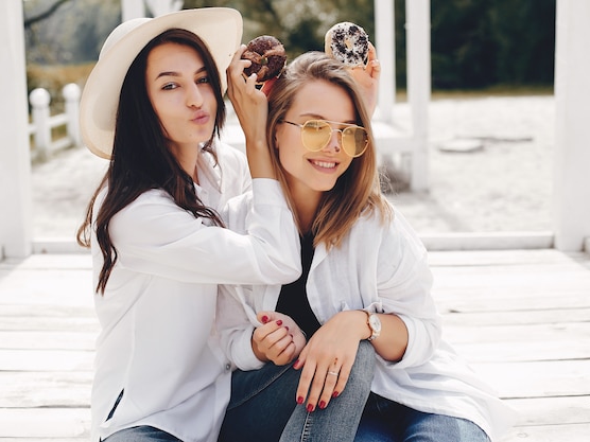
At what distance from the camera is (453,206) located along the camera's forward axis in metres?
6.24

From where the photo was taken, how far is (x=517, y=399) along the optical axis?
2355mm

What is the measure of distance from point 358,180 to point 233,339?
45 centimetres

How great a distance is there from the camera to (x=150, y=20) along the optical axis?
5.93 ft

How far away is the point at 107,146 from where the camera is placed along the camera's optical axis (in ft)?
6.65

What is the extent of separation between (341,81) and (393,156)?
700 centimetres

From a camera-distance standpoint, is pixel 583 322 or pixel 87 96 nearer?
pixel 87 96

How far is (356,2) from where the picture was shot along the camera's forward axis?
53.7ft

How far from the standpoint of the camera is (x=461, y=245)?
13.3 feet

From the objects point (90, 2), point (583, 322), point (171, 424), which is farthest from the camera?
point (90, 2)

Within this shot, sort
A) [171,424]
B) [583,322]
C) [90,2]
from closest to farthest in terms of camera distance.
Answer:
[171,424] < [583,322] < [90,2]

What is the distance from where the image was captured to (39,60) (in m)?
13.7

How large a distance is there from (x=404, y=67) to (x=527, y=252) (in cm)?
1296

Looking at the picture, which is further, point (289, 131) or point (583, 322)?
point (583, 322)

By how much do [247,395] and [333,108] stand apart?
0.66m

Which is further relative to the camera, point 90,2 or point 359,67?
point 90,2

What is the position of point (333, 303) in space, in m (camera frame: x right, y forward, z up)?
(0.08, 1.83, -0.18)

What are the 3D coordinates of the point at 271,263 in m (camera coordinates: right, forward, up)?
(-0.05, 1.75, -0.09)

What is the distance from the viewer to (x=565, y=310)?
3.10 metres

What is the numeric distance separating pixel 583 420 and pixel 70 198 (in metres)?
5.52

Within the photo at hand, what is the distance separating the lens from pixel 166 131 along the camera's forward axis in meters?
1.89

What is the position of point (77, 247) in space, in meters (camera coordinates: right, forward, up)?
(-1.05, 4.08, -0.13)

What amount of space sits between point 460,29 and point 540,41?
159cm
